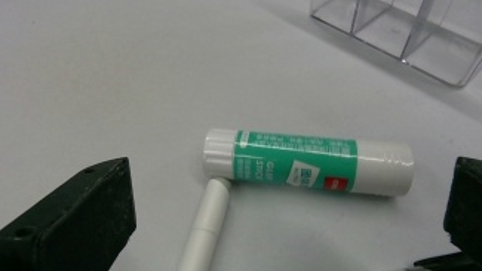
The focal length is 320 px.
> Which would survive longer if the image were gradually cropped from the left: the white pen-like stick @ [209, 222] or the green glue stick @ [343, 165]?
The green glue stick.
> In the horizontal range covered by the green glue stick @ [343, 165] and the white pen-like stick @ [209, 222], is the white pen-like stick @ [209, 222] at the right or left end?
Left.
